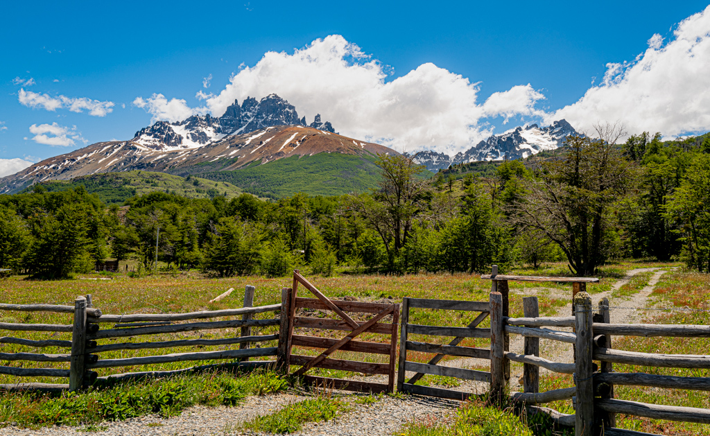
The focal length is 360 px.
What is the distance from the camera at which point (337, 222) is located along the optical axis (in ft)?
226

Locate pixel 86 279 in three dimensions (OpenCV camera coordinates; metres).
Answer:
(-34.76, 7.98, 46.06)

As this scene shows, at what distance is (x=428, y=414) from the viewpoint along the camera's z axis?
6.73 meters

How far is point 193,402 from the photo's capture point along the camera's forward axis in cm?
684

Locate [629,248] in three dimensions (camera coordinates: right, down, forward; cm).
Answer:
(4818, 535, 6241)

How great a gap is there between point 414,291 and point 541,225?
15751 mm

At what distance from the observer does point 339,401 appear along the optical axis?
23.5 feet

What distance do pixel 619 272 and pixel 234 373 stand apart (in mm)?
37285

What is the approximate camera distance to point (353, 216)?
63.1 meters

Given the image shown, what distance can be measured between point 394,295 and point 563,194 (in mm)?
18835

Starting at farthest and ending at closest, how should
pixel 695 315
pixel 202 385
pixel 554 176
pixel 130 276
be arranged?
pixel 130 276 > pixel 554 176 > pixel 695 315 > pixel 202 385

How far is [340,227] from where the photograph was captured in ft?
224

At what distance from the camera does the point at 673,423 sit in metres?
6.55

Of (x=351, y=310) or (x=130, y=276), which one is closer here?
(x=351, y=310)

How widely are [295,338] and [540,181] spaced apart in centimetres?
2860

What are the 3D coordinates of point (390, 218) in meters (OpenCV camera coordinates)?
(4.09, 0.00, 40.75)

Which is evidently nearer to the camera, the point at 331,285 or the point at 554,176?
the point at 331,285

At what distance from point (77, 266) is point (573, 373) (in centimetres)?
6214

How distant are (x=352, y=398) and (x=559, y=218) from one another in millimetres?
29372

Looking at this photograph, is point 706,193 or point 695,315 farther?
point 706,193

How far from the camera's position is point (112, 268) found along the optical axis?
249 feet

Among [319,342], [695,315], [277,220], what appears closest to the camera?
[319,342]

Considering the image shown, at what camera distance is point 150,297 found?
2241cm
